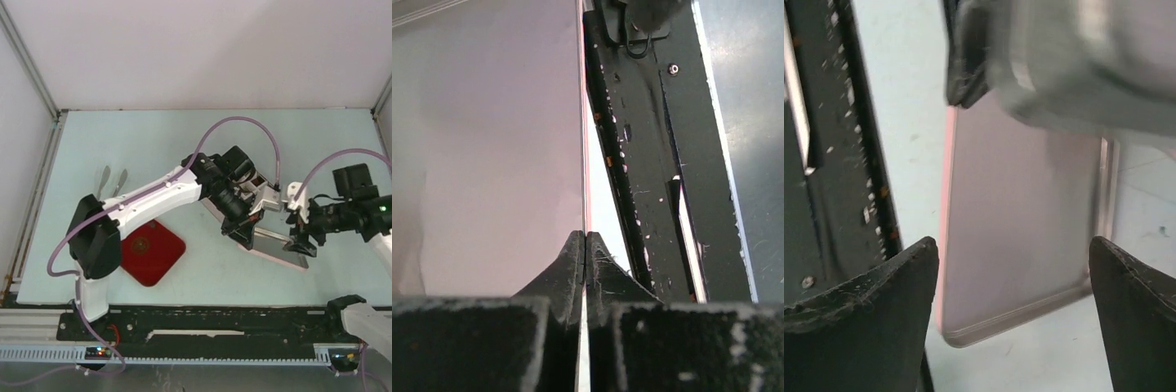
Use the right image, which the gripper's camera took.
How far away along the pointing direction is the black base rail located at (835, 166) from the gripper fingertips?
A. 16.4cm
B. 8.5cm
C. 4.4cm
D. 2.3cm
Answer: A
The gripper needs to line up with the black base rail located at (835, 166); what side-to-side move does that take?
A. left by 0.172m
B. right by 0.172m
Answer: A
